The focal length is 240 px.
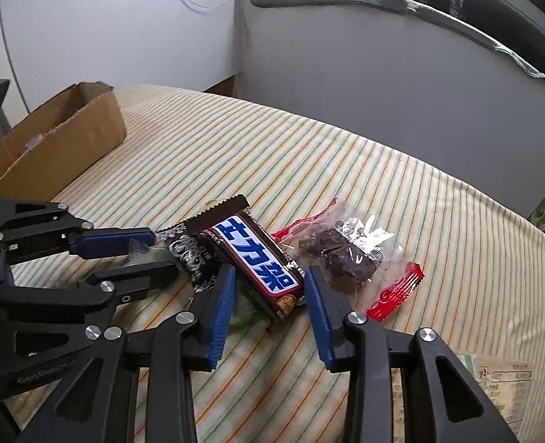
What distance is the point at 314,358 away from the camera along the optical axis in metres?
0.11

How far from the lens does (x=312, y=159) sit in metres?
0.20

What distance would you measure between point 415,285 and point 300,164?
131 mm

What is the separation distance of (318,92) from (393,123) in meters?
0.23

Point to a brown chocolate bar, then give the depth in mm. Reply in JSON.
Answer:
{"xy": [254, 261], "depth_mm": 122}

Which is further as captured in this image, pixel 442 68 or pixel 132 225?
pixel 442 68

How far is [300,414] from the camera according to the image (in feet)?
0.31

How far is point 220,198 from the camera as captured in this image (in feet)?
0.57

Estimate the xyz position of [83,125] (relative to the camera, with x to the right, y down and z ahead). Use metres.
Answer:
(-0.177, -0.088, 0.163)

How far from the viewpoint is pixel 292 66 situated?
586 mm

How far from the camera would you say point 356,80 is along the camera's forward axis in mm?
533

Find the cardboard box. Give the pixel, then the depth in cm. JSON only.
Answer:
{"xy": [69, 134], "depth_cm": 15.4}

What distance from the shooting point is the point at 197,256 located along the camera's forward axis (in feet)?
0.43

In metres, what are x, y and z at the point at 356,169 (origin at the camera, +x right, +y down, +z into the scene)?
(0.073, -0.045, 0.198)

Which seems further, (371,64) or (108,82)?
(371,64)

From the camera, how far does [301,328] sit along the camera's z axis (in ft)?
0.40

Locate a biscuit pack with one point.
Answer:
[503, 387]

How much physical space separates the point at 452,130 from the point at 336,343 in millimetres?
673

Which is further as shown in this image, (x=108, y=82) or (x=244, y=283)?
(x=108, y=82)

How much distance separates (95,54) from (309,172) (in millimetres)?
434
